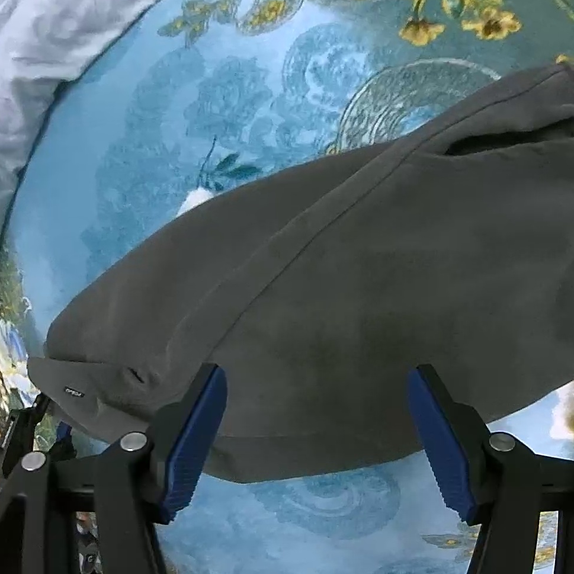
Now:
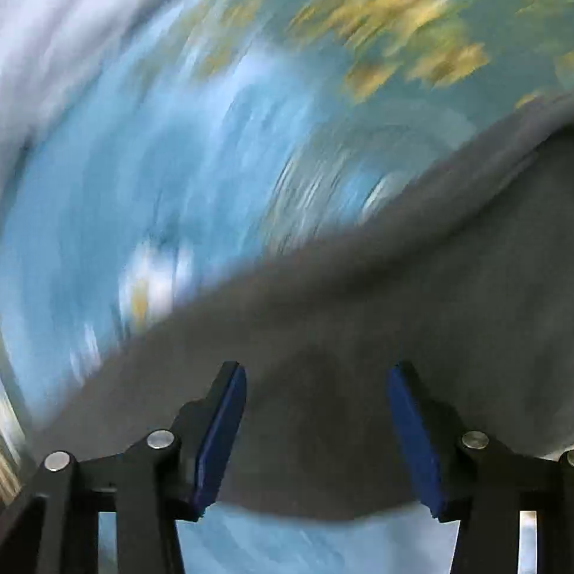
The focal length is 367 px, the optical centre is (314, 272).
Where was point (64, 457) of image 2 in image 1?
on the gripper
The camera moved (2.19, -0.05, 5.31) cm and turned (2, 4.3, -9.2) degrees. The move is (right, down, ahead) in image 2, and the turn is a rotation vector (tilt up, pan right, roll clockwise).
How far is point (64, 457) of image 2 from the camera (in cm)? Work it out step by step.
Same point in image 1: it moves with the camera, so can't triangulate
Depth ≈ 6.6 cm
